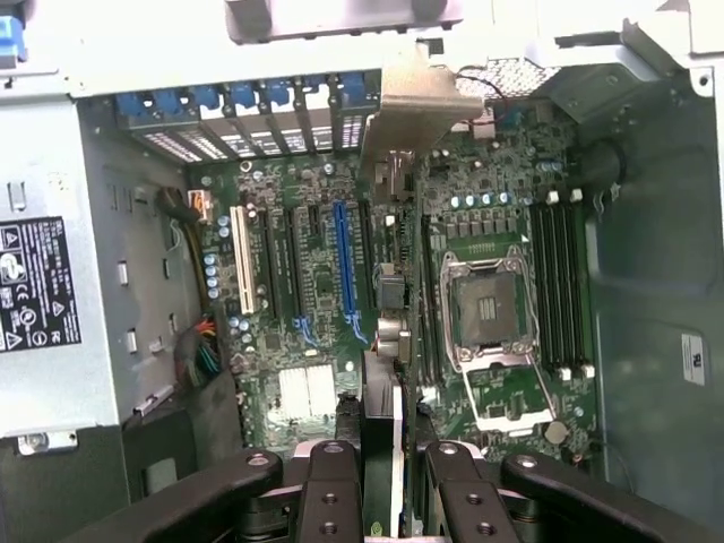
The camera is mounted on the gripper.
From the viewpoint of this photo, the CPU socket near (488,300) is 37.7 cm away.
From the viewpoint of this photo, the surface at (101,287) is 22.3 cm away.
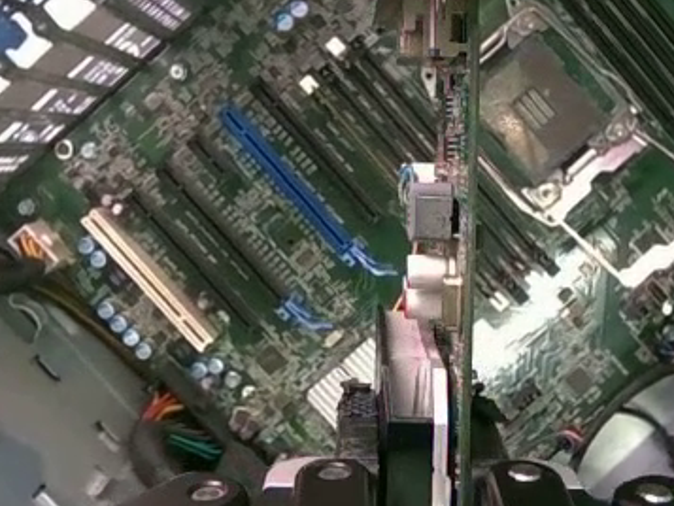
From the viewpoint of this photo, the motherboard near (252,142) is 35.7 cm away.
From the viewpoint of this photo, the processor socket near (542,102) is 36.0 cm away.
